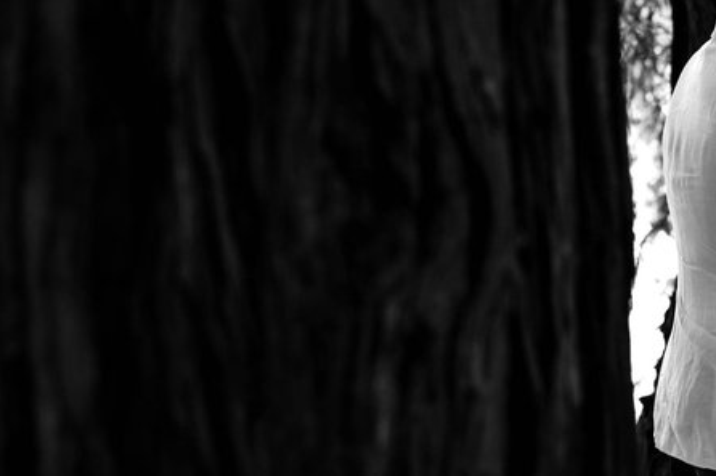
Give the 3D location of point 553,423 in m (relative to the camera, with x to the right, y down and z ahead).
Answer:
(0.19, 0.18, 1.49)

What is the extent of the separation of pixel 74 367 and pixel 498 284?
398 mm

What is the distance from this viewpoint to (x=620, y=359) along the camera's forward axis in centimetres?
159

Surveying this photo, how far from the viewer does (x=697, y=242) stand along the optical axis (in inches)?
119

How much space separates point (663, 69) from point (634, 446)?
6.45 meters

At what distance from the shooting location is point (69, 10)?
1.28 meters

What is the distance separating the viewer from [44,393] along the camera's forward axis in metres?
1.32

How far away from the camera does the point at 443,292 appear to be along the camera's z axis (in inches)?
55.0

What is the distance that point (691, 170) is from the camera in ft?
9.80

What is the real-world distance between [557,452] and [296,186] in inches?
15.5

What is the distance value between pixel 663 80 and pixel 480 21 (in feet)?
21.0

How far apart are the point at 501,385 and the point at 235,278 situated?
0.96 feet

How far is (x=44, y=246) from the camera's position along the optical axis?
4.27 ft

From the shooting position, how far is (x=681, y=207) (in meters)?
3.05

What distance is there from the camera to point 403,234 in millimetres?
1373

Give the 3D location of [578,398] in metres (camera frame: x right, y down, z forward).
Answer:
(0.22, 0.16, 1.52)

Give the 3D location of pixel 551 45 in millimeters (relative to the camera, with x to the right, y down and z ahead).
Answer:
(190, -189, 1462)

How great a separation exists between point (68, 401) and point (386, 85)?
0.39 meters
